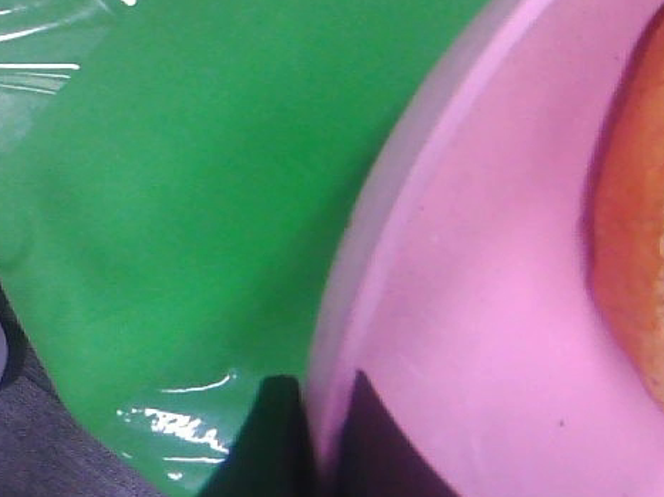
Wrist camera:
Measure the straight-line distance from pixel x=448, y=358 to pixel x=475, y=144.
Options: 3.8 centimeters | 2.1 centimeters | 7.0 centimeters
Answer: 3.8 centimeters
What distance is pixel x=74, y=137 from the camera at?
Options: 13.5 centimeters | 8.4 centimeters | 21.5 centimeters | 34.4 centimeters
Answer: 21.5 centimeters
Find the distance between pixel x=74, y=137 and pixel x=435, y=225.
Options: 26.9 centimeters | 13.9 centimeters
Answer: 13.9 centimeters
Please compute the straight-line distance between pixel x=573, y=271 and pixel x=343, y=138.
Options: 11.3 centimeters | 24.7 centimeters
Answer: 11.3 centimeters
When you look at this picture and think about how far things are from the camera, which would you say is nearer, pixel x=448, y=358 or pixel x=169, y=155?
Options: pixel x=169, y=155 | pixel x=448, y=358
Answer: pixel x=448, y=358
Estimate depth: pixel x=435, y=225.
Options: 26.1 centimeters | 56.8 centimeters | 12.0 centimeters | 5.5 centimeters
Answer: 12.0 centimeters
